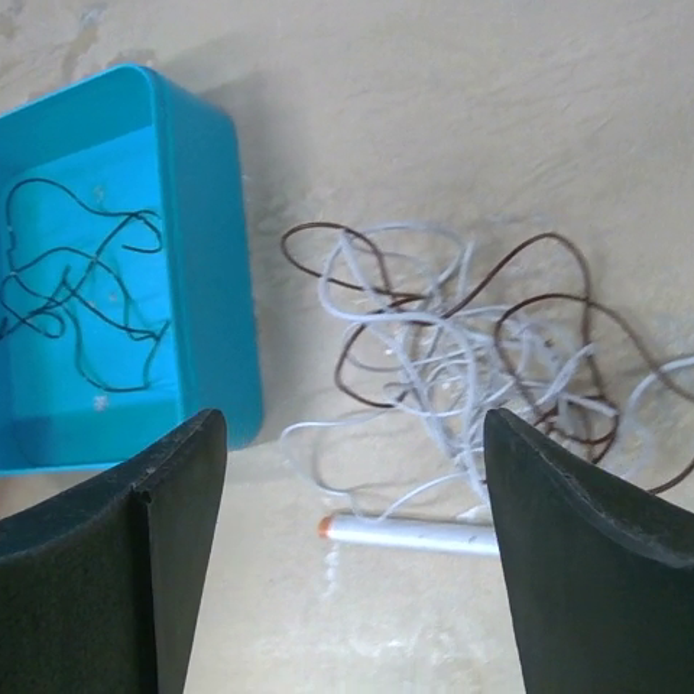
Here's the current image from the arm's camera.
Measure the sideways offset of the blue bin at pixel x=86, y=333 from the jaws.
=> left by 6.3 inches
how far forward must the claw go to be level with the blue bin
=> approximately 6.3 inches
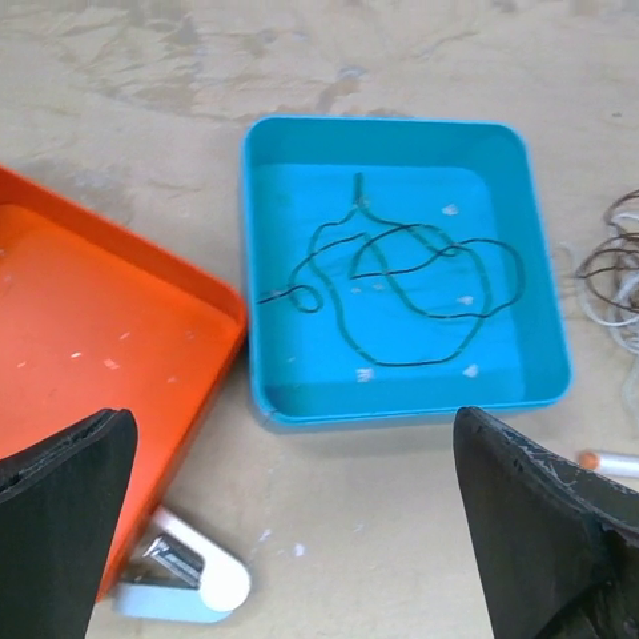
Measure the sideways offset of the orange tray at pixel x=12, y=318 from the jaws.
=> left by 6.9 inches
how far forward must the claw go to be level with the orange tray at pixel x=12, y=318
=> approximately 5.9 inches
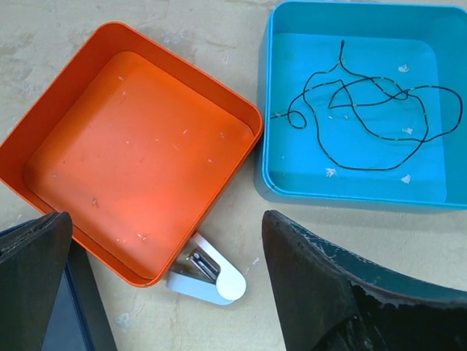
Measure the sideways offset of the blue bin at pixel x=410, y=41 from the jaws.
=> right by 9.8 inches
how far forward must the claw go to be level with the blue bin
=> approximately 10.1 inches
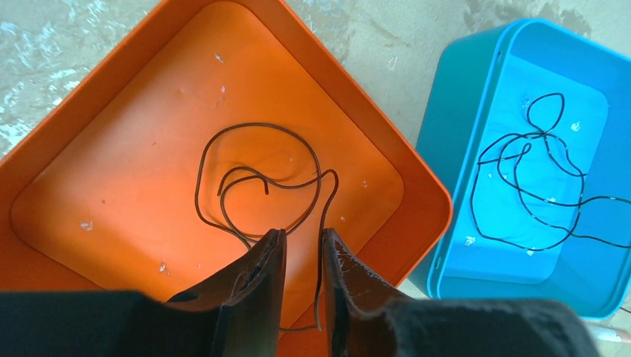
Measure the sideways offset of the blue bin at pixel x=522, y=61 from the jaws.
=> right by 6.5 inches
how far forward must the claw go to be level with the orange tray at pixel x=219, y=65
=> approximately 3.8 inches
